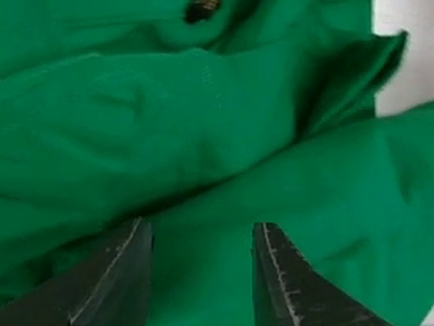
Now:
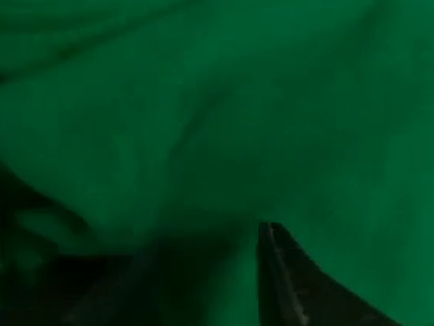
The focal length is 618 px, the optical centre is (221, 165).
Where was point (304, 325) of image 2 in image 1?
on the gripper
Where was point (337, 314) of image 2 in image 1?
on the gripper
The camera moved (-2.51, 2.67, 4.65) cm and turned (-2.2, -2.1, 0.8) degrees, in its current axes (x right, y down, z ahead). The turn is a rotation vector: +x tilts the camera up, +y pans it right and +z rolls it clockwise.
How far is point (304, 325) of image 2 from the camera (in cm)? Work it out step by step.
Same point in image 1: it moves with the camera, so can't triangulate
Estimated depth: about 8.3 cm
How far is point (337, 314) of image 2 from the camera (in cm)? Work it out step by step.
Same point in image 1: it moves with the camera, so can't triangulate
Estimated depth: about 8.8 cm
